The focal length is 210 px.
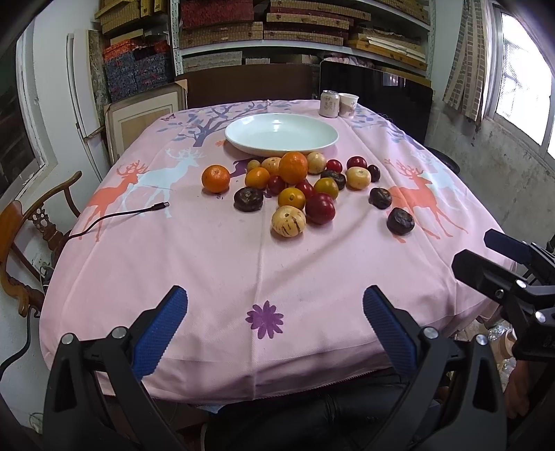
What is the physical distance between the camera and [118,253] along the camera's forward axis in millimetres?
238

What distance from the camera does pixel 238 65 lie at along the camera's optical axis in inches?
41.43

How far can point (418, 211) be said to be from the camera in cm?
30.5

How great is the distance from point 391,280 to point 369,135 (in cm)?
46.9

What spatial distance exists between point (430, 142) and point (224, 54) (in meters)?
1.75

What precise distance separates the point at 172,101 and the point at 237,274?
1.36 m

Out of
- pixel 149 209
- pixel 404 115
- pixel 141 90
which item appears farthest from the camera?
pixel 404 115

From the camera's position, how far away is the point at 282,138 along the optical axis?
1.544 feet

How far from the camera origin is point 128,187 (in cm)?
34.1

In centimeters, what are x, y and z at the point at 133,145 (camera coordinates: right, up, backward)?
(-41.3, 24.2, -48.9)

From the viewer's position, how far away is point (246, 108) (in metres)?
0.68

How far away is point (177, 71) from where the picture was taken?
1.02 metres

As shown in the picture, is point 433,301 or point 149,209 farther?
point 149,209

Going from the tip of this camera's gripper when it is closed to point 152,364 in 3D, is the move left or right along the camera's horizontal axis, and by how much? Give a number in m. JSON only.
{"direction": "left", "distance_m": 0.049}

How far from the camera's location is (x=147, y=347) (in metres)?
0.06

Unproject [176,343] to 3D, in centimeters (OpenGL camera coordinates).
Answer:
(-9.3, -10.9, -16.7)

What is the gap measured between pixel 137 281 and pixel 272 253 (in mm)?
168

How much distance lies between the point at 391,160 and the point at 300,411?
506 mm

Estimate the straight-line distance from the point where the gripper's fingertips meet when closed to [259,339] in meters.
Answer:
0.08

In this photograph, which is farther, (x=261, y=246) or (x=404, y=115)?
(x=404, y=115)

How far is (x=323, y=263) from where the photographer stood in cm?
23.5

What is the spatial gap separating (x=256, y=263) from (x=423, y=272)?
0.21 metres

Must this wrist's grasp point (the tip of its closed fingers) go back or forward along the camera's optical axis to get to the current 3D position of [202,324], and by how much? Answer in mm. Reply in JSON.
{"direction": "forward", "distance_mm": 53}

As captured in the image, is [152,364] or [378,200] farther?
[378,200]

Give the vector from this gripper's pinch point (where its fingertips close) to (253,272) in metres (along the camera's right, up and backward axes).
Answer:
(-0.023, -0.013, -0.099)

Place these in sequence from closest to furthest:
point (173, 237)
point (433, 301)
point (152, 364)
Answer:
point (152, 364) < point (433, 301) < point (173, 237)

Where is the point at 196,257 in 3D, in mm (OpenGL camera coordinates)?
(-93, -35, -242)
